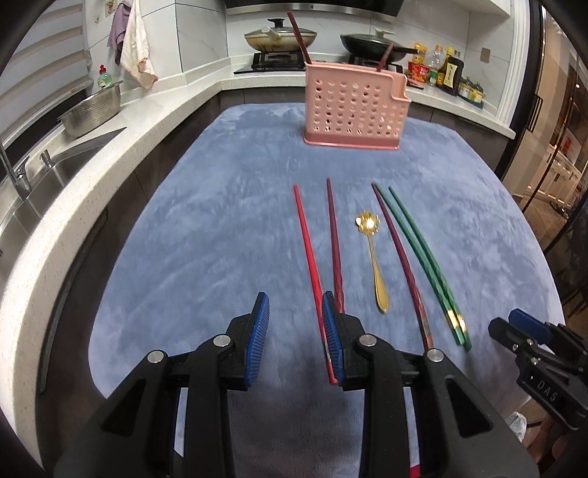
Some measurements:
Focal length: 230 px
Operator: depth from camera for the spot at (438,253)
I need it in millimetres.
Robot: Roughly 230mm.
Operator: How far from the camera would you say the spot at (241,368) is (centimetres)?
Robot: Close to 6.6cm.
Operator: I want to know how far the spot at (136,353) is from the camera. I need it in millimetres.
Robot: About 158mm.
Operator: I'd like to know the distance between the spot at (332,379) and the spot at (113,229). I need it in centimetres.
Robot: Estimated: 35.9cm.
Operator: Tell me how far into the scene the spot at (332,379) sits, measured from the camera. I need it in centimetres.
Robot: Somewhere near 15.5cm.
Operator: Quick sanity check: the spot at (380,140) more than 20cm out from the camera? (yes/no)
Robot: yes
